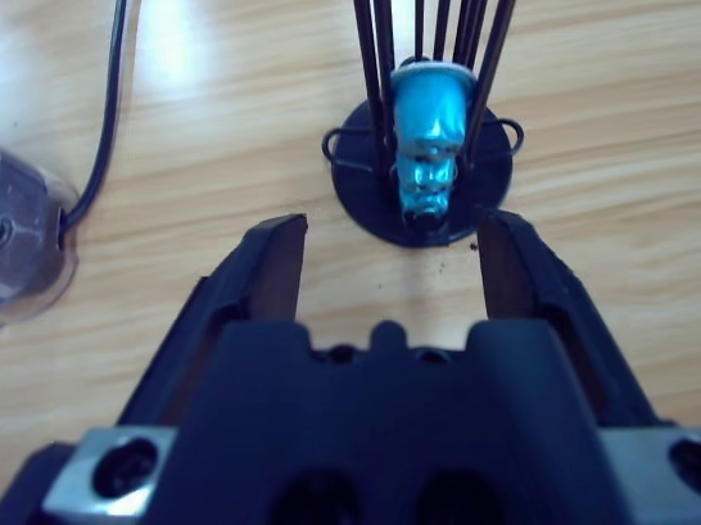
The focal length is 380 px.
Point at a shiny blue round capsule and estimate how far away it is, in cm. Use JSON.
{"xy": [429, 140], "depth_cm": 13.4}
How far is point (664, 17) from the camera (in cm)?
26.7
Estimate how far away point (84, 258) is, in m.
0.23
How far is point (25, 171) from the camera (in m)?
0.21
